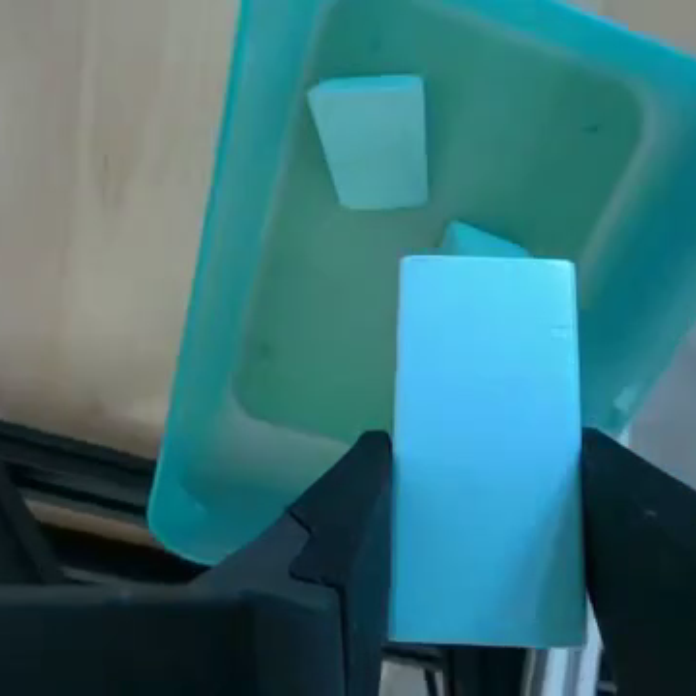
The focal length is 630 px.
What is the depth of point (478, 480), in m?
0.092
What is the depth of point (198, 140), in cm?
18.6
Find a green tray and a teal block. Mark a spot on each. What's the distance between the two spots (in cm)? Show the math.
Green tray: at (267, 232), depth ≈ 20.2 cm
Teal block: at (490, 445), depth ≈ 9.4 cm
Difference in the image plane ≈ 7.9 cm
Depth difference = 20.2 − 9.4 = 10.8 cm
Straight-line distance = √(difference in the image plane² + depth difference²) = √(7.9² + 10.8²) = 13.4 cm
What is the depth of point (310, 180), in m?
0.195
